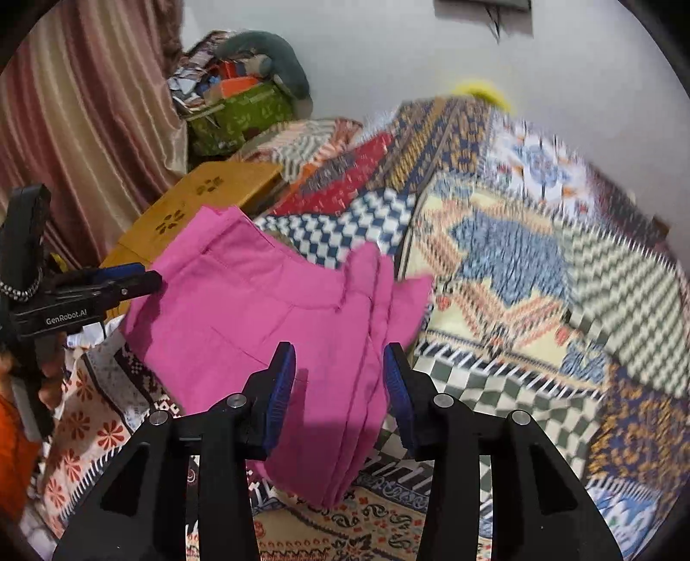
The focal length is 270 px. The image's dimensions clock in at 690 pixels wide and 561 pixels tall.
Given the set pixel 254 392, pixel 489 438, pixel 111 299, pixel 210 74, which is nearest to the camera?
pixel 489 438

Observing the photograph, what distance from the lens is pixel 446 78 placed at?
0.831 metres

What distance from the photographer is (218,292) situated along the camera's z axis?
0.202 m

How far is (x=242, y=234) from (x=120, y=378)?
207 mm

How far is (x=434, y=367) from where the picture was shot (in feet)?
0.597

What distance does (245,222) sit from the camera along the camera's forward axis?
222 millimetres

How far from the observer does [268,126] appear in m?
1.189

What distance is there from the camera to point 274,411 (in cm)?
7.9

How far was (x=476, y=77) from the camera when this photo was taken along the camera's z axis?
75.5 cm

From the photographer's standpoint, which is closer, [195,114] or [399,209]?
[399,209]

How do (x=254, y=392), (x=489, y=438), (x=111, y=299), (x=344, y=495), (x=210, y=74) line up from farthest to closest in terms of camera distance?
(x=210, y=74) → (x=111, y=299) → (x=344, y=495) → (x=254, y=392) → (x=489, y=438)

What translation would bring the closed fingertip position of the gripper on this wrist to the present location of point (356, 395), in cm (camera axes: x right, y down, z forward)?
(0.9, 1.9, -0.3)

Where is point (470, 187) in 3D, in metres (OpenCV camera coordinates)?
(0.174, -0.128, 0.299)

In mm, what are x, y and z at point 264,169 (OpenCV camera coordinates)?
(-170, -274, 572)

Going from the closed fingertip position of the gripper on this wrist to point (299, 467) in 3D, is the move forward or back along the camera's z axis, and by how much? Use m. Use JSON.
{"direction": "back", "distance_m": 0.024}

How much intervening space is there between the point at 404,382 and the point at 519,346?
134 mm

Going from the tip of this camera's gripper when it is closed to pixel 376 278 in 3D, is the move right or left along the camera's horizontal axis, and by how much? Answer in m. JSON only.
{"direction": "right", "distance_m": 0.025}

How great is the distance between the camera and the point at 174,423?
0.065 metres

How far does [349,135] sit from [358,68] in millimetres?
706

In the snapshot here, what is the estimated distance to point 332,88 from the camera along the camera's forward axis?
1120mm

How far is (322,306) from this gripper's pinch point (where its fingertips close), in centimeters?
5.8

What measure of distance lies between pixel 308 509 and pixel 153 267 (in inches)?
9.45

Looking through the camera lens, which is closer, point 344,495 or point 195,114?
point 344,495

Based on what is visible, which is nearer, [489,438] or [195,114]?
[489,438]

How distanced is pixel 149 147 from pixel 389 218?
1489 mm

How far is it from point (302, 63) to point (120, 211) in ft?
4.062

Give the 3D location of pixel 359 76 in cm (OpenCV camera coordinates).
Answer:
(11.2, -102.8, 100.7)
